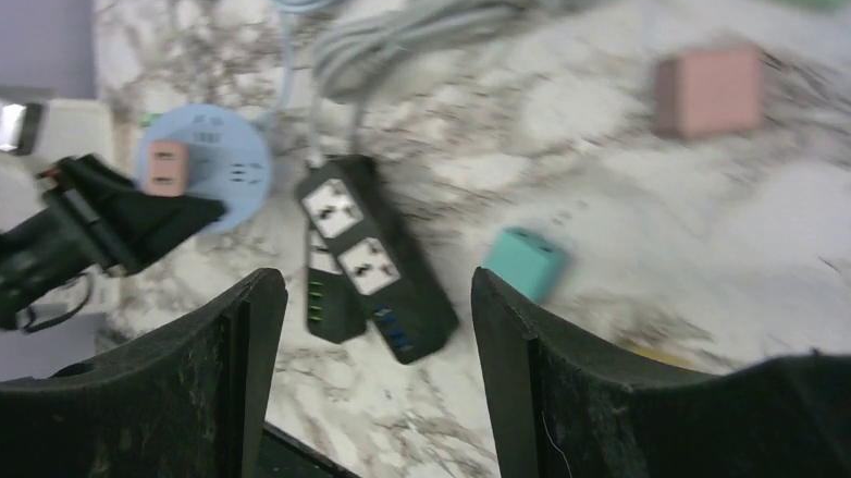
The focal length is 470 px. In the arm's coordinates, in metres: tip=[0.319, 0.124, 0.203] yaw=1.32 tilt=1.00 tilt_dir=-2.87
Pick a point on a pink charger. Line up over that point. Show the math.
Pink charger: at (707, 81)
Spot straight below the gripper: (572, 232)
Offset right in the picture: about 0.074 m
Offset up in the picture: about 0.080 m
Picture right, in the arm's axes = (cos(yaw), sin(yaw)) = (cos(1.32), sin(1.32)) = (0.248, 0.969)
Picture up, in the arm's axes = (-sin(yaw), cos(yaw)) = (-0.969, 0.248)
Move = offset right * picture right + offset up * picture up = 0.074 * (0.248, 0.969) + 0.080 * (-0.969, 0.248) = (-0.059, 0.092) m
Goal = tip + move = (0.319, 0.124) + (-0.059, 0.092) = (0.260, 0.216) m
Distance to move = sqrt((-0.059)^2 + 0.092^2) = 0.109 m
Lined up to begin with (within 0.02 m)? 0.109 >= 0.02, so no
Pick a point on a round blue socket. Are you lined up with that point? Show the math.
Round blue socket: at (227, 146)
Spot straight below the gripper: (572, 232)
Offset right in the picture: about -0.254 m
Offset up in the picture: about 0.066 m
Picture right, in the arm's axes = (cos(yaw), sin(yaw)) = (cos(1.32), sin(1.32)) = (0.248, 0.969)
Picture up, in the arm's axes = (-sin(yaw), cos(yaw)) = (-0.969, 0.248)
Move = offset right * picture right + offset up * picture up = -0.254 * (0.248, 0.969) + 0.066 * (-0.969, 0.248) = (-0.127, -0.230) m
Goal = tip + move = (0.319, 0.124) + (-0.127, -0.230) = (0.192, -0.106) m
Distance to move = sqrt((-0.127)^2 + (-0.230)^2) = 0.263 m
Lined up (within 0.02 m)? 0.263 >= 0.02, so no
